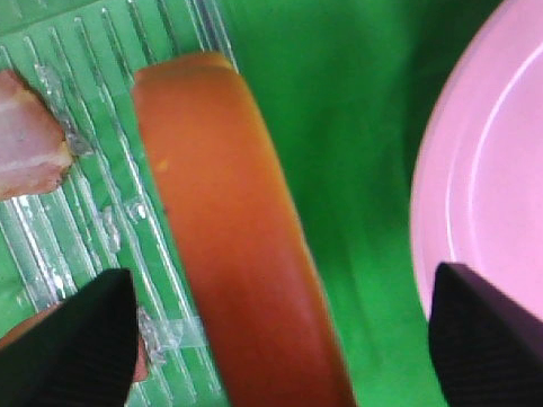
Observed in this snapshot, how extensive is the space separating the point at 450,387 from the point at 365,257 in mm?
106

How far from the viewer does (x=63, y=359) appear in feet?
0.283

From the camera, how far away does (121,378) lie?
11.3 centimetres

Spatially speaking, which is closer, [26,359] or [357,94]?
[26,359]

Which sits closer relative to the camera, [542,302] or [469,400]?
[469,400]

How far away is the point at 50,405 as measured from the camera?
0.082m

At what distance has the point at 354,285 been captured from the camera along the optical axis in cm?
22.1

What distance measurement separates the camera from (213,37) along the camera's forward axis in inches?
7.86

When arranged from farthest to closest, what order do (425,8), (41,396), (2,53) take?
(2,53)
(425,8)
(41,396)

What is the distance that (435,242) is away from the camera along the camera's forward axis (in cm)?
19.0

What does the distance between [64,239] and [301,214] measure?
0.324 ft

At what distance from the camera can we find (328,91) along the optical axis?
200 millimetres

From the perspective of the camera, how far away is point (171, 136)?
8.6cm

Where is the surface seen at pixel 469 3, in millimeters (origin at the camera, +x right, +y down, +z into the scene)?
(67, -68, 185)

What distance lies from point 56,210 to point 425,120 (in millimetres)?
150

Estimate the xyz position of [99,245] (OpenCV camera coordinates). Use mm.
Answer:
(-70, 17, 232)

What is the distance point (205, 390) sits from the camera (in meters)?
0.245

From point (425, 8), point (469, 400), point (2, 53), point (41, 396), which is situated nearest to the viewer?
point (41, 396)

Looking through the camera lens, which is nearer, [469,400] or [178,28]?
[469,400]

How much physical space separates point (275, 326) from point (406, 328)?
15.3 cm

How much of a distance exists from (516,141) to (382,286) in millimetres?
74

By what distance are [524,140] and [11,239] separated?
204 millimetres

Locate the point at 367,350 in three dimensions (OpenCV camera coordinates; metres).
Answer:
(0.039, 0.059, 0.229)
